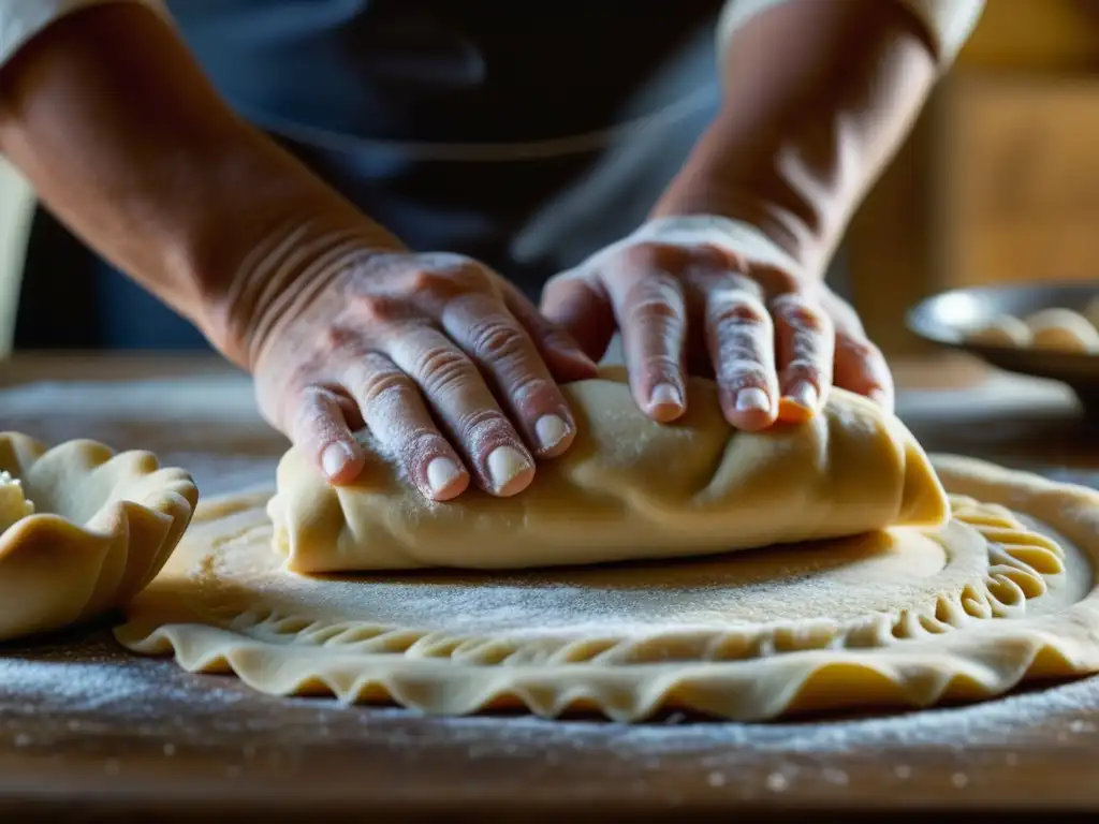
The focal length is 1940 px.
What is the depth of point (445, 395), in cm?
75.4
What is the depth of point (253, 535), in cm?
79.1
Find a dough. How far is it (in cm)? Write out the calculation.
Pixel: (626, 495)
Edge pixels: (279, 528), (922, 461)
Span in the image = √((922 − 279)² + (528 − 461)²) = 646 px
Actual span ≈ 24.5 cm
Depth = focal length × actual span ÷ span in the image = 1940 × 24.5 ÷ 646 = 73.6 cm
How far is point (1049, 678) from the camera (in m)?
0.654
